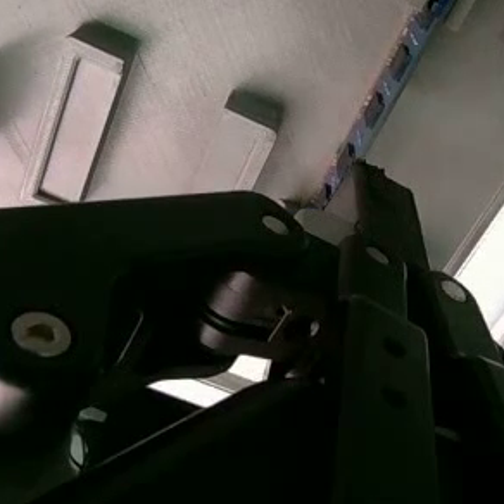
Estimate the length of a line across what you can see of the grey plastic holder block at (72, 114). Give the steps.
Physical size ≈ 1.8 cm
Edges: (48, 106), (108, 127)
Size in pixels = √((108 - 48)² + (127 - 106)²) = 64 px
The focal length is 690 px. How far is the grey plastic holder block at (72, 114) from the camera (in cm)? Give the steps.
Distance from the camera = focal length · physical size / size in pixels = 690 · 1.8 / 64 = 19.4 cm
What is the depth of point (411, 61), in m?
0.179
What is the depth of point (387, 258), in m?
0.126
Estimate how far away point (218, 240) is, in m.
0.104
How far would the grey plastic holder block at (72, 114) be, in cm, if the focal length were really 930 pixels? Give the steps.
Distance from the camera = focal length · physical size / size in pixels = 930 · 1.8 / 64 = 26.2 cm
